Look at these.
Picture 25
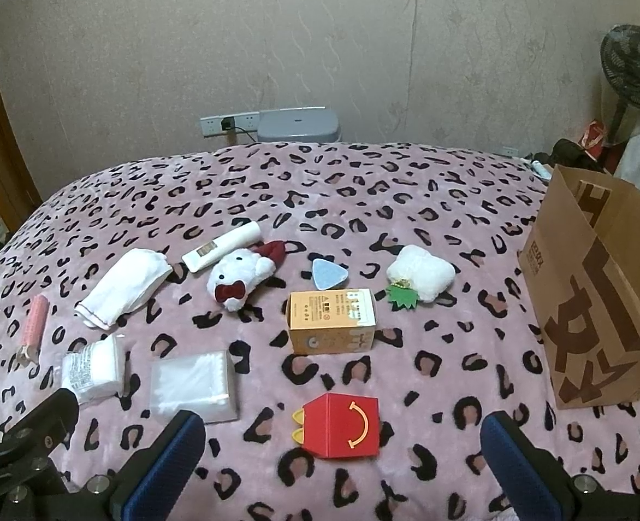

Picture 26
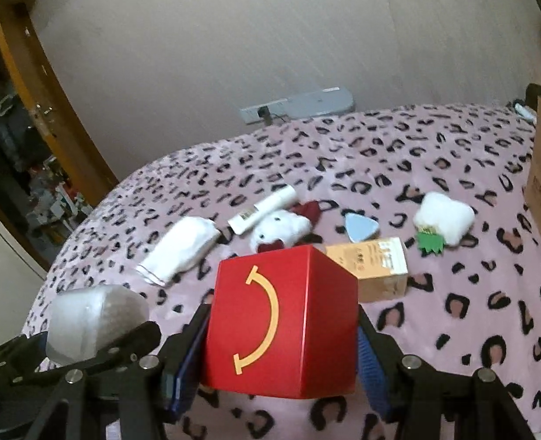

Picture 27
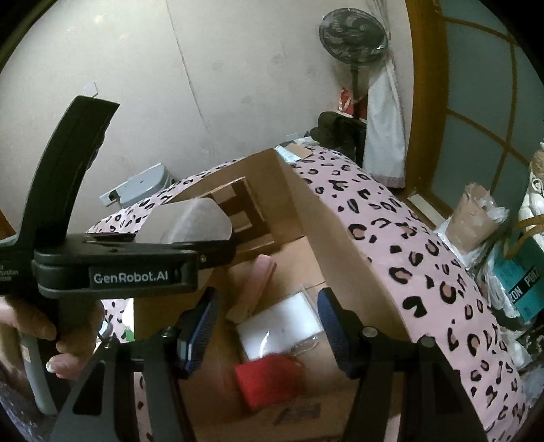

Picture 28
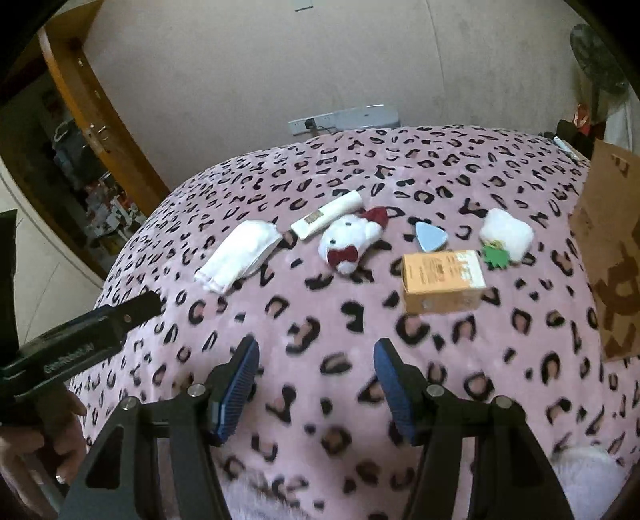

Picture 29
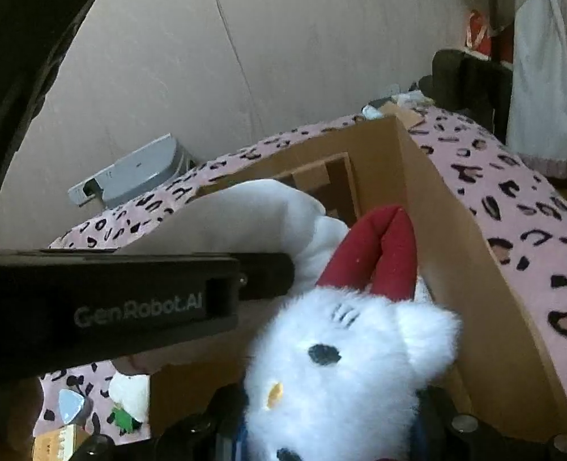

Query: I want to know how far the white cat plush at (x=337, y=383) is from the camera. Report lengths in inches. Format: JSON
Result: {"value_in": 2.9}
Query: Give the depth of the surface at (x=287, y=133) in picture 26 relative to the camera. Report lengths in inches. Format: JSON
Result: {"value_in": 24.5}
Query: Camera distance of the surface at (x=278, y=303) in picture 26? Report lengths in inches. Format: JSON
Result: {"value_in": 3.4}
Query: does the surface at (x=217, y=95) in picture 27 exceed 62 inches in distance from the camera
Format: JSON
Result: {"value": false}
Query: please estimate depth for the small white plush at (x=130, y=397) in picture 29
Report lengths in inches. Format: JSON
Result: {"value_in": 11.0}
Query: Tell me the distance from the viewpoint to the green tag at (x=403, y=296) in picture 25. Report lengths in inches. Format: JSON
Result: {"value_in": 14.2}
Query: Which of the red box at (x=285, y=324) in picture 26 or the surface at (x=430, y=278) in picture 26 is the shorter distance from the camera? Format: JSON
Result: {"value": "red box at (x=285, y=324) in picture 26"}
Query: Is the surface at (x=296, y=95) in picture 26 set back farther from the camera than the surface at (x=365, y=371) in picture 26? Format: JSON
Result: {"value": true}
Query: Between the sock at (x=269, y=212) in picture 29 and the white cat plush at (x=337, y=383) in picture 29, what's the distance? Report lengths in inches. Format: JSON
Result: {"value_in": 3.7}
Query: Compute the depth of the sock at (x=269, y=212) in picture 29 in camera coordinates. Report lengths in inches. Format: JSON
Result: {"value_in": 6.0}
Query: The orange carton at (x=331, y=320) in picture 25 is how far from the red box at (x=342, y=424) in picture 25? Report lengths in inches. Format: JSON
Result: {"value_in": 3.8}
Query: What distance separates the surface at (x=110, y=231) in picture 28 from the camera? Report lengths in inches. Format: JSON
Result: {"value_in": 62.0}
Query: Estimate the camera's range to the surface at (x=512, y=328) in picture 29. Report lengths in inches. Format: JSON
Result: {"value_in": 4.3}
